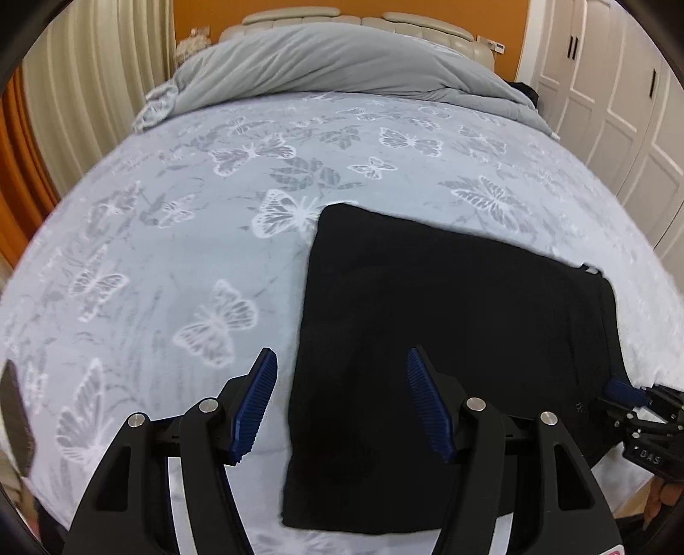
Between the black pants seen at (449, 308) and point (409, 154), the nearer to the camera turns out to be the black pants seen at (449, 308).
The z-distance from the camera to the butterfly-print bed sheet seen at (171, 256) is 241 mm.
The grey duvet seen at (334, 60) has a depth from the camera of 602 mm.
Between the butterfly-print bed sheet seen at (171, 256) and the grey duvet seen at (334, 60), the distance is 782 mm.
